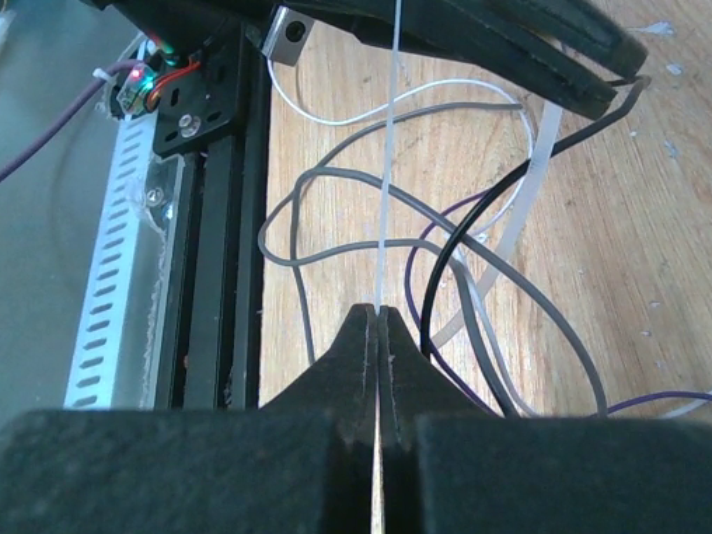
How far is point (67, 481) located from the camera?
0.103 feet

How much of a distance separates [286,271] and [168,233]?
3.79 inches

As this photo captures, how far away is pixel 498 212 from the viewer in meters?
0.233

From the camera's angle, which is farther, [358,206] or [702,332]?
[358,206]

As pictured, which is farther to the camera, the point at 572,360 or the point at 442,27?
the point at 572,360

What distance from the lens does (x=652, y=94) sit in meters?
0.218

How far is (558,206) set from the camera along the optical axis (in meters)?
0.221

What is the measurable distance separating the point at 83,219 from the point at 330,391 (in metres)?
0.364

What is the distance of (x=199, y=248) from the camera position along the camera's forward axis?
1.046 feet

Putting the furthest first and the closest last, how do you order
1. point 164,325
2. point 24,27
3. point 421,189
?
1. point 24,27
2. point 164,325
3. point 421,189

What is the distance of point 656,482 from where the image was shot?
30mm

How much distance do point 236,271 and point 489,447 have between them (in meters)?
0.283

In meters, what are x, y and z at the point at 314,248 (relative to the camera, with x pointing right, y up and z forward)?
(-0.020, 0.009, 0.278)

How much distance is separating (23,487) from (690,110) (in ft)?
0.801

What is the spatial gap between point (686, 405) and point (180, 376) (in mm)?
232

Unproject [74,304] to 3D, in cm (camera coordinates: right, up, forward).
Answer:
(-17.7, -2.4, 35.9)

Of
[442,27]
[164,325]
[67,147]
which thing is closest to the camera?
[442,27]

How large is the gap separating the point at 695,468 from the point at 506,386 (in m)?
0.181

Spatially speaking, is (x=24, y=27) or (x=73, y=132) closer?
(x=73, y=132)

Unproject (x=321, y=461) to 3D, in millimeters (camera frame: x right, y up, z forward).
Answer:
(-2, -12, 35)

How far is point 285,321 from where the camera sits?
26.9 centimetres

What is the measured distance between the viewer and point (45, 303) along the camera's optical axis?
376mm

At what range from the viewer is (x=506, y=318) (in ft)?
0.701
